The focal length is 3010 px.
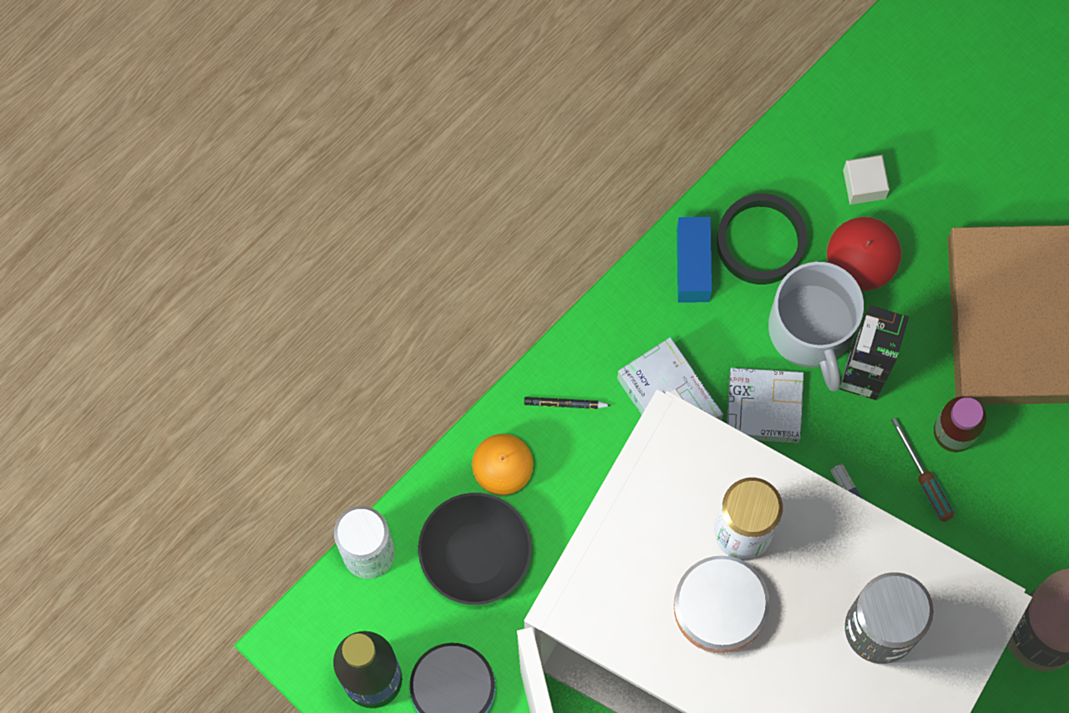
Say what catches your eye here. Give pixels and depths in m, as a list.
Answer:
- bowl [474,548]: 3.053 m
- can [721,604]: 2.687 m

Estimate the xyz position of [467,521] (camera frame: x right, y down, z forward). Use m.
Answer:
(-0.068, 0.167, 3.057)

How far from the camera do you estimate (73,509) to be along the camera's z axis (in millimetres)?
3850

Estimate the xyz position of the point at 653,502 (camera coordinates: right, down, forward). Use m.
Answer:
(0.108, 0.133, 2.743)

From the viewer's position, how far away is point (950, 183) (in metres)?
3.140

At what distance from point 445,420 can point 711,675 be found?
1.215m

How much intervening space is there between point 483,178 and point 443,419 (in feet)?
1.071

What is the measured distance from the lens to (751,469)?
9.020ft

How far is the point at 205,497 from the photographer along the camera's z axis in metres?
3.853

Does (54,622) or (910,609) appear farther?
(54,622)

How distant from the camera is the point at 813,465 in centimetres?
307.4

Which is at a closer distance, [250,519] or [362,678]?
[362,678]

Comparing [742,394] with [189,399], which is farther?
[189,399]

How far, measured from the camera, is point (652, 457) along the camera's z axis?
2752mm

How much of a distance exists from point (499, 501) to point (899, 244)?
1.600 ft

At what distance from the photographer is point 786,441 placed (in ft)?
10.086

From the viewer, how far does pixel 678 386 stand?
10.007 feet

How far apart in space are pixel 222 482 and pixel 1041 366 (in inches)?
48.29
